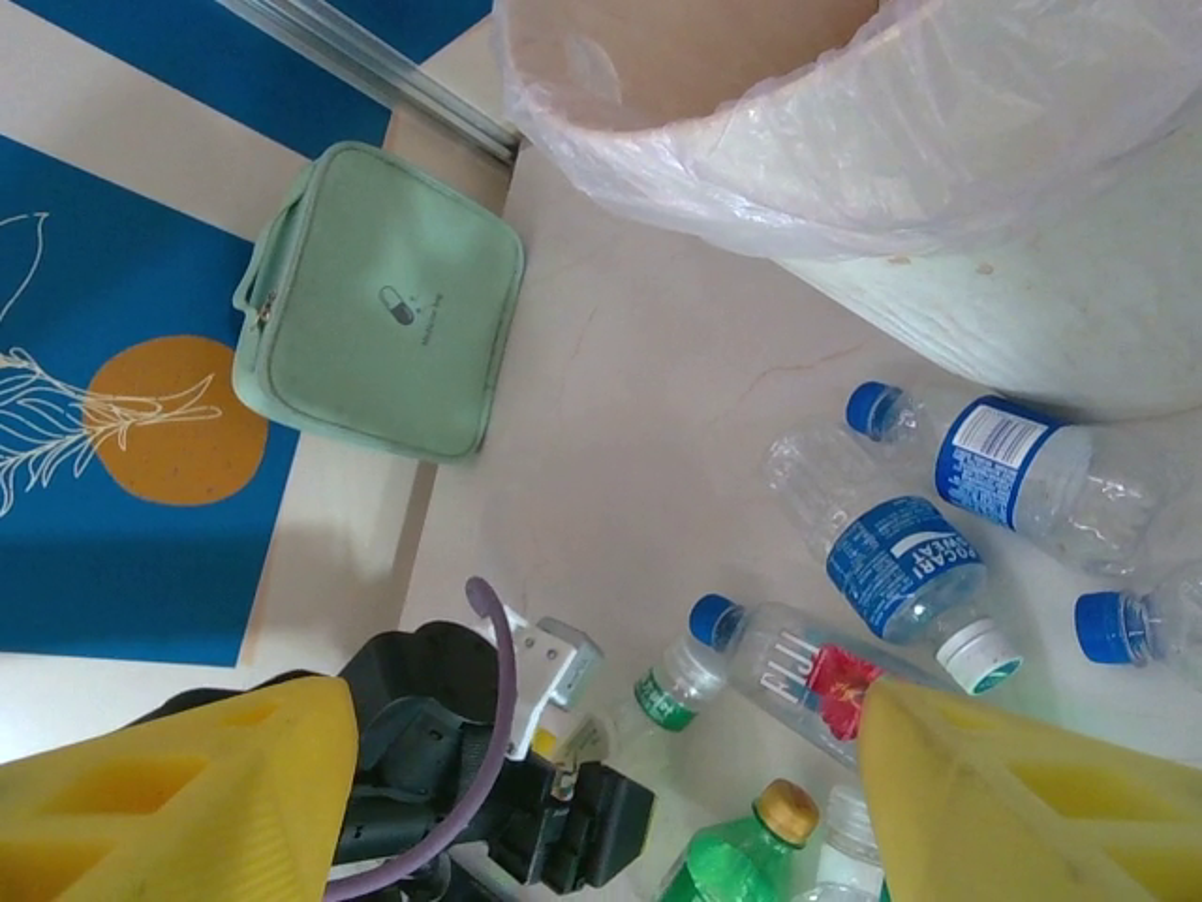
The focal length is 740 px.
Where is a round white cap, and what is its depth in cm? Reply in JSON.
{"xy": [979, 656], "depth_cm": 32.5}
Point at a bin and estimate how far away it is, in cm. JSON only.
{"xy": [973, 170], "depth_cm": 14.6}
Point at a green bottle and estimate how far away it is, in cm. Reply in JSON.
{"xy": [737, 859], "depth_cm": 37.2}
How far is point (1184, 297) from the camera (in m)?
0.234
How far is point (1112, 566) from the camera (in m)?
0.304
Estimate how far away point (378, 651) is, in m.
0.307
